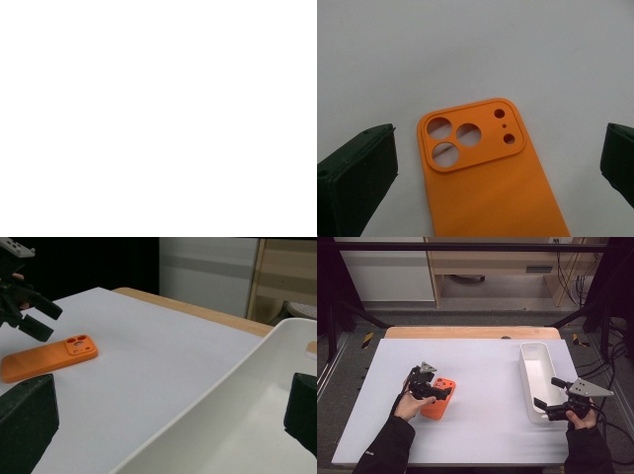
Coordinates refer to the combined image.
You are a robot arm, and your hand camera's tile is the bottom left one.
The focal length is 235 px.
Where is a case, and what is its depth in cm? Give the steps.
Position in the image: (48, 360)
Edges: (0, 372), (95, 344)
Size in the image = √((95 - 0)² + (372 - 344)²) = 99 px
Physical size ≈ 15.1 cm
Depth = focal length · physical size / size in the image = 235 · 15.1 / 99 = 35.8 cm
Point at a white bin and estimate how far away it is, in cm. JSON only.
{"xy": [266, 447], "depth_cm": 22.9}
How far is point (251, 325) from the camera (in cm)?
49.6
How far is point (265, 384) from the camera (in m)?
0.283
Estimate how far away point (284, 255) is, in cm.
124.1
